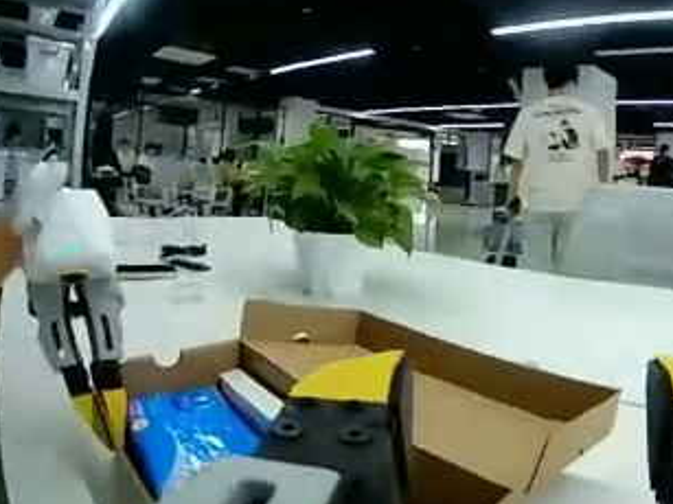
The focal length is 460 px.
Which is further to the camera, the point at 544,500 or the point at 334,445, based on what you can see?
the point at 544,500

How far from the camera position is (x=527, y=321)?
2.484 ft

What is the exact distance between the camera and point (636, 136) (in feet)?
13.703

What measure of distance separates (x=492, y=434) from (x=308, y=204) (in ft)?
2.038

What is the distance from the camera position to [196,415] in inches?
13.71

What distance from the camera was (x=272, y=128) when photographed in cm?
570.4

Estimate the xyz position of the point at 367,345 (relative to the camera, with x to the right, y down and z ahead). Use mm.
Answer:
(30, 104, 514)

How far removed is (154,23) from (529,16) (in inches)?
165.64

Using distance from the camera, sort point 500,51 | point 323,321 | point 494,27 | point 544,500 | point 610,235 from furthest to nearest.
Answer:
point 500,51 > point 494,27 > point 610,235 > point 323,321 > point 544,500

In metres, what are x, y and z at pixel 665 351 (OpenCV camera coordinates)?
(0.458, 0.172, 0.544)

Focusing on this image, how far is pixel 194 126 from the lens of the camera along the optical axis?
18.506ft

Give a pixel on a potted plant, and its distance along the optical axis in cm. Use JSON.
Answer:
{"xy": [336, 196], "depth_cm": 85.1}

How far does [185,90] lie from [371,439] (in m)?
6.208

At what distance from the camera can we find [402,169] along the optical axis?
87.5 cm

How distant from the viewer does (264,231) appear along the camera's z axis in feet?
5.621

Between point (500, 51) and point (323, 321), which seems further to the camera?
point (500, 51)

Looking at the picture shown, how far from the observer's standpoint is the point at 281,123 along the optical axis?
5.668 metres

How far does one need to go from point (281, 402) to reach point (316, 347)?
110 millimetres
